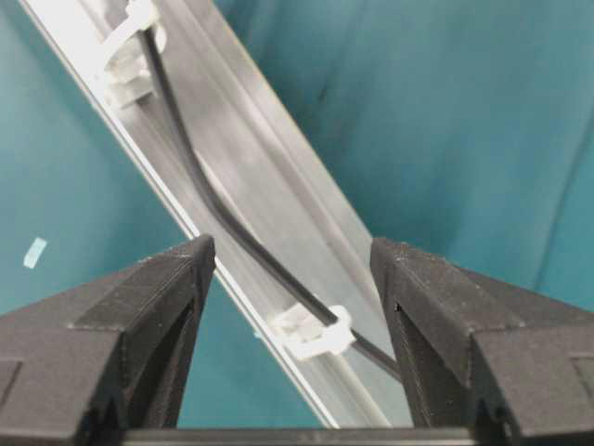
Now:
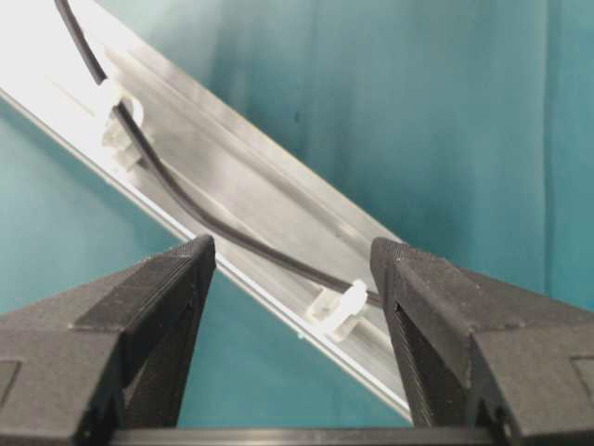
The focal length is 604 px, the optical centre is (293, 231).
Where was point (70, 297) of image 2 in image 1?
on the gripper
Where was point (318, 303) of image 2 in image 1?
[290, 316]
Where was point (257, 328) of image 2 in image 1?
[214, 314]
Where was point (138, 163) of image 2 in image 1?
[138, 102]
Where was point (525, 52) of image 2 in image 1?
[570, 101]
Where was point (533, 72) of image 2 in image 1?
[571, 125]
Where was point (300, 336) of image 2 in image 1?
[256, 335]
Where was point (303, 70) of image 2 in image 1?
[343, 46]
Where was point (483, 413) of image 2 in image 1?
on the gripper
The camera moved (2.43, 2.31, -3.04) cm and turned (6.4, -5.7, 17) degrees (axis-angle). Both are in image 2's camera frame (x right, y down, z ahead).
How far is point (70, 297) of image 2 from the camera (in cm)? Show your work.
In image 1: it moves with the camera, so can't triangulate
Depth by eye ≈ 10.8 cm
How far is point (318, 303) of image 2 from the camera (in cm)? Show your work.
In image 1: (290, 316)
Lens distortion: small
Without the rotation = (290, 316) rotated by (-6.4, 5.7, -17) degrees = (386, 374)
Parallax in y = 374 - 303 = 71 px
Pixels from centre = 374 - 231 = 143 px
Depth = (focal length · move down - pixels from centre · move ahead) / parallax = (604 · 2.31 - 143 · (-3.04)) / 71 = (1395.24 - (-434.72)) / 71 = 1829.96 / 71 = 25.8 cm
